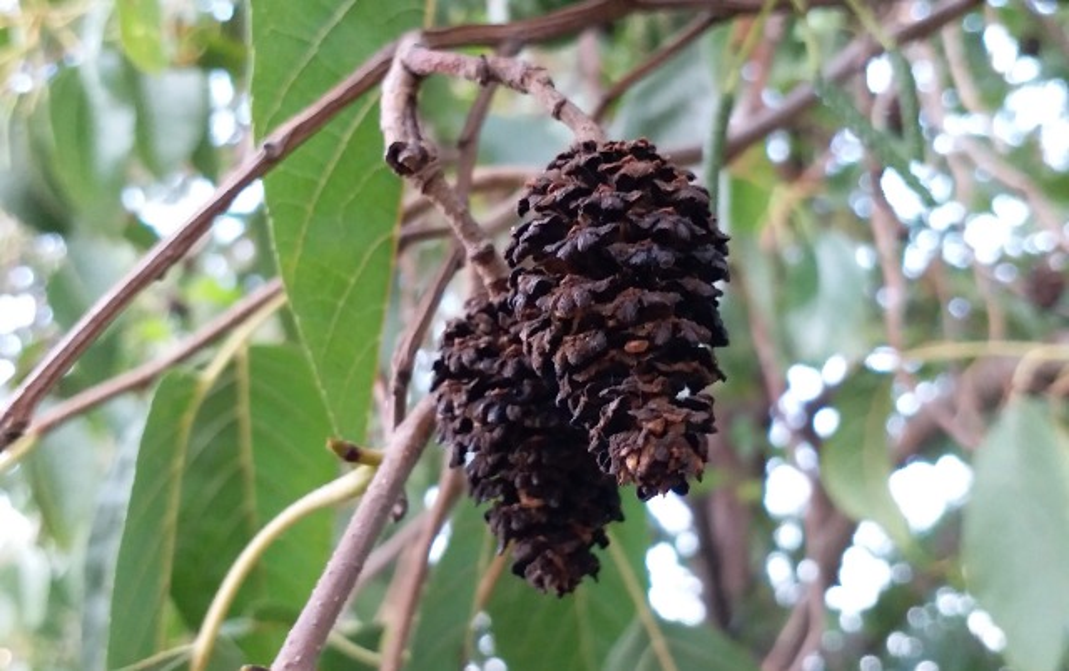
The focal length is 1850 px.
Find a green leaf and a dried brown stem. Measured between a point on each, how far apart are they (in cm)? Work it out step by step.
Green leaf: pixel (222, 501), depth ≈ 15.8 cm
Dried brown stem: pixel (154, 366), depth ≈ 15.6 cm
Gap in the image plane ≈ 1.3 cm
Depth gap = 15.8 - 15.6 = 0.2 cm
Distance = sqrt(gap in the image plane^2 + depth gap^2) = sqrt(1.3^2 + 0.2^2) = 1.3 cm
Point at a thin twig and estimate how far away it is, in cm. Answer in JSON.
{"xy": [428, 169], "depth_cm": 11.0}
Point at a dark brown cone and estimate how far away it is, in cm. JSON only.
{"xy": [623, 304], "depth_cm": 10.5}
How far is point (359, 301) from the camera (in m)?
0.136
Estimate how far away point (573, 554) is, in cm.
11.4
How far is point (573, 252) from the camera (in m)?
0.106
